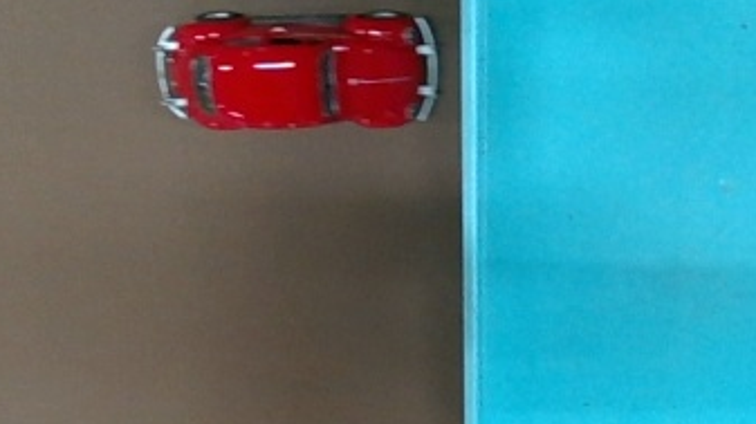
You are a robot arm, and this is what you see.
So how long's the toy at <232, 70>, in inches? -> Best guess, 4.6 in.
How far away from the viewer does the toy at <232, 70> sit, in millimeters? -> About 340 mm from the camera.
